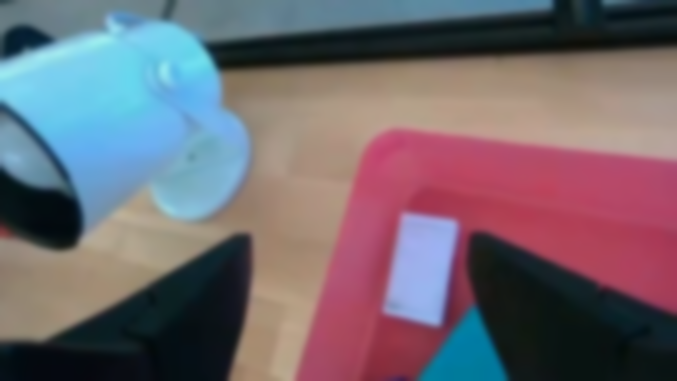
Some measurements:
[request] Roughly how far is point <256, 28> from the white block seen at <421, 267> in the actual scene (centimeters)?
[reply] Going straight from point <256, 28> to the white block seen at <421, 267> covers 161.6 centimetres.
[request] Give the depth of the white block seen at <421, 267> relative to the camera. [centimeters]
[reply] The distance from the camera to the white block seen at <421, 267> is 25.4 centimetres.
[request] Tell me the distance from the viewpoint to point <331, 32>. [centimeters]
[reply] The range from the camera to point <331, 32> is 34.9 centimetres.
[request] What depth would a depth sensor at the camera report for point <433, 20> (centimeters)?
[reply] The estimated depth of point <433, 20> from the camera is 30.8 centimetres.
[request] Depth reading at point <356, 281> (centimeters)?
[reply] Point <356, 281> sits 26.0 centimetres from the camera.
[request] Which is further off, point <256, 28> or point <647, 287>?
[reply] Between point <256, 28> and point <647, 287>, the one lying at greater depth is point <256, 28>.
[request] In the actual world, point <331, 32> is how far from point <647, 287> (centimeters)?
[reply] Taking depth into account, point <331, 32> and point <647, 287> are 27.4 centimetres apart.
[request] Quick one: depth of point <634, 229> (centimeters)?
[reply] Measured from the camera, point <634, 229> is 23.1 centimetres away.
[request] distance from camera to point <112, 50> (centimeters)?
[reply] Measured from the camera, point <112, 50> is 25.4 centimetres away.
